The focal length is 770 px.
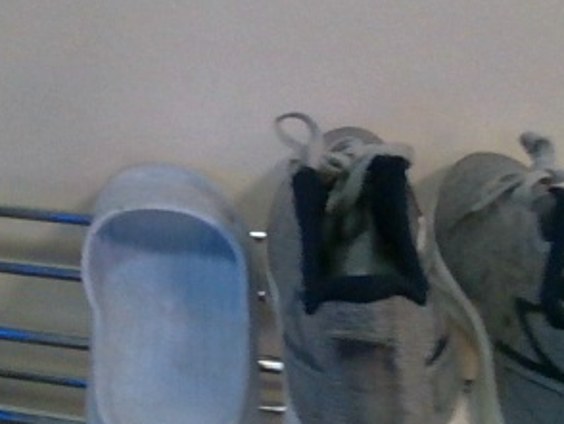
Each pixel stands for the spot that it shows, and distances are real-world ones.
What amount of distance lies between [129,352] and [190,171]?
147mm

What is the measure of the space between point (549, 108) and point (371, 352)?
24.7cm

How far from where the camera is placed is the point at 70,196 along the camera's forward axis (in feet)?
1.773

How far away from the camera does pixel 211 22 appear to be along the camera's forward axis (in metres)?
0.470

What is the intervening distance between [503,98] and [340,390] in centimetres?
24.6

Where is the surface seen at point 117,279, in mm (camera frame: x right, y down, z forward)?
(-98, 40, 447)

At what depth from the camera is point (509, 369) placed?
1.060ft

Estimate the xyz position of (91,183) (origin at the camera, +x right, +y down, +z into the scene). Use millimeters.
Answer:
(-135, -20, 533)

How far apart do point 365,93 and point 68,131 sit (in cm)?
20.2

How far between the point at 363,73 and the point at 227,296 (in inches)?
6.34

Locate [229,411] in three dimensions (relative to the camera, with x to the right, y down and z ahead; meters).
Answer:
(-0.027, 0.100, 0.382)

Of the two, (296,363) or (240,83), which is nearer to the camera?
(296,363)

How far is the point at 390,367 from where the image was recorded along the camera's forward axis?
0.308 meters

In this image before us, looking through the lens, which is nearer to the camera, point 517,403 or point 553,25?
point 517,403

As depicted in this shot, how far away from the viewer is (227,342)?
0.419m

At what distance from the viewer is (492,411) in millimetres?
331

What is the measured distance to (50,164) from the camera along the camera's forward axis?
1.734 feet

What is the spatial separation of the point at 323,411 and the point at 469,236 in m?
0.122

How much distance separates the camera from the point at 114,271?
45.0 cm

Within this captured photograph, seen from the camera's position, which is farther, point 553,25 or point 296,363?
point 553,25

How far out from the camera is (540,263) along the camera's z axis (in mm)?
326
